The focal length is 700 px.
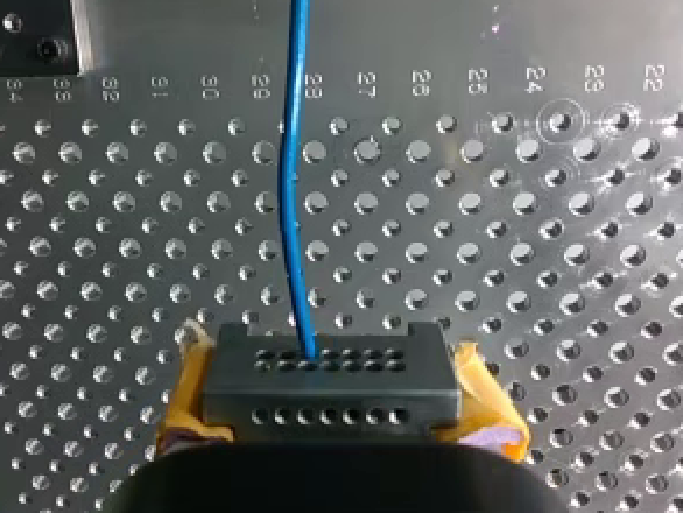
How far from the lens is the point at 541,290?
278 mm

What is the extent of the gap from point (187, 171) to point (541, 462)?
19.2 cm

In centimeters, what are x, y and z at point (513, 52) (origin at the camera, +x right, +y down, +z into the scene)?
(6.1, -7.2, 25.2)

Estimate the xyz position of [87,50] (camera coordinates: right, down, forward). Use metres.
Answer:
(-0.097, -0.079, 0.268)

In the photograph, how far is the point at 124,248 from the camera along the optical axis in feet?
0.962

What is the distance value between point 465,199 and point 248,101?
9.1 cm

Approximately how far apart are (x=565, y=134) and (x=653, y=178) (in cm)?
3.6

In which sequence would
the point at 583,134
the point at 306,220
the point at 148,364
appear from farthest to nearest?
1. the point at 148,364
2. the point at 306,220
3. the point at 583,134

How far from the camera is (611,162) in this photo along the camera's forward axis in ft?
0.853

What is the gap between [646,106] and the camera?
253 mm

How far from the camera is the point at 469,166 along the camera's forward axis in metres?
0.266

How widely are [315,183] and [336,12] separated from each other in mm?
63

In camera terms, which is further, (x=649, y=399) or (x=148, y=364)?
(x=148, y=364)

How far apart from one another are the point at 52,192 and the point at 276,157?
0.316 feet

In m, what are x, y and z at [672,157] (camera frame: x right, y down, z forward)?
(0.118, -0.035, 0.257)

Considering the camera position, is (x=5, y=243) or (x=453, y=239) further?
(x=5, y=243)

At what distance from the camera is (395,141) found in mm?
266

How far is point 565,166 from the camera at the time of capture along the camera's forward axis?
262 mm

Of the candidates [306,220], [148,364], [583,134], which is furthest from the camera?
[148,364]

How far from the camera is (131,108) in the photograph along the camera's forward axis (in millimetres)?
274

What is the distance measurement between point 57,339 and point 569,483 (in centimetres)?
23.3

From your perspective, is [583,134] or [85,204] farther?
[85,204]

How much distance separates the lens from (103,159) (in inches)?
11.09
